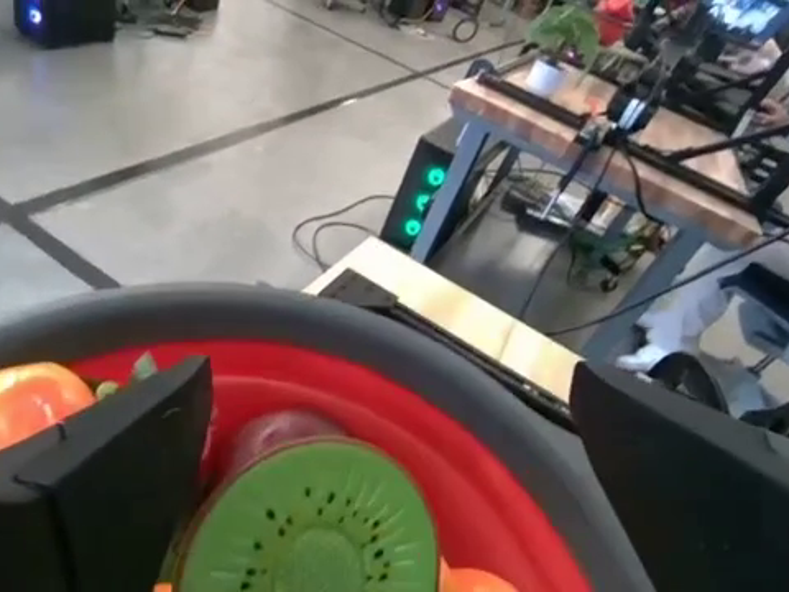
If the image is rotated 180 degrees, which side of the orange at [18, 408] does the halved kiwi end up on: left or right?
Answer:
Left.
After a quarter turn clockwise of the image, which of the orange at [18, 408] or the halved kiwi lies closer to the right edge?
Answer:
The orange.
If a horizontal line sweeps down the photo from its top edge, which would it touch first, the orange at [18, 408] or the halved kiwi?
Answer:
The orange.
Suppose a light puff of air blows the halved kiwi slightly toward the camera's right. Do the halved kiwi and the orange at [18, 408] end up further apart or closer together?
Answer:
Further apart.
